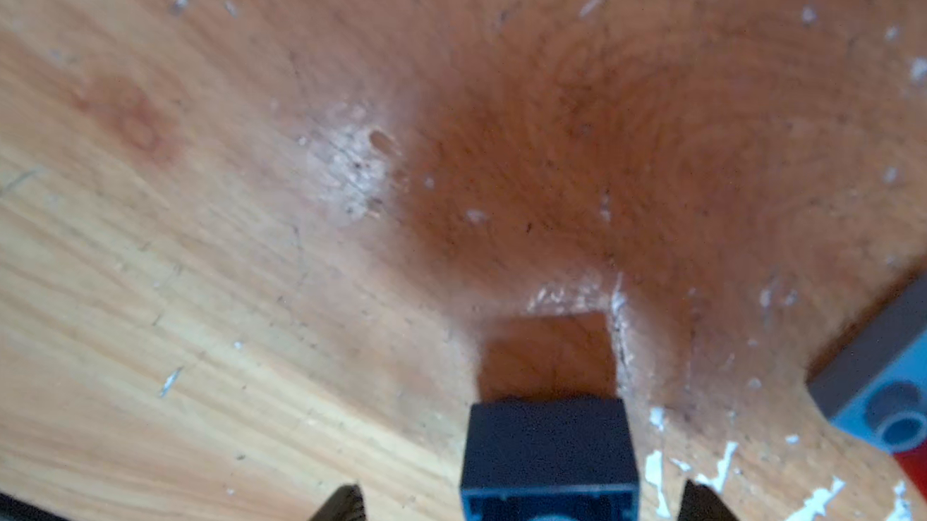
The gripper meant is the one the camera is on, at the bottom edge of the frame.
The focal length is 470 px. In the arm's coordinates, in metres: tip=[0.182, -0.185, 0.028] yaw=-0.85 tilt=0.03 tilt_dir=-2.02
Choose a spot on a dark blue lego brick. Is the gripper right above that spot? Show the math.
Dark blue lego brick: pixel (547, 467)
Spot straight below the gripper: (516, 506)
Gap right in the picture ≈ 0.005 m
Gap up in the picture ≈ 0.015 m
Picture right, in the arm's axes = (cos(yaw), sin(yaw)) = (cos(-0.85), sin(-0.85)) = (0.660, -0.751)
Picture up, in the arm's axes = (-sin(yaw), cos(yaw)) = (0.751, 0.660)
Move = gap right * picture right + gap up * picture up = 0.005 * (0.660, -0.751) + 0.015 * (0.751, 0.660) = (0.015, 0.006) m
Goal = tip + move = (0.182, -0.185) + (0.015, 0.006) = (0.197, -0.179) m
Length of the move = sqrt(0.015^2 + 0.006^2) = 0.016 m
Lined up (within 0.02 m)? 0.016 < 0.02, so yes
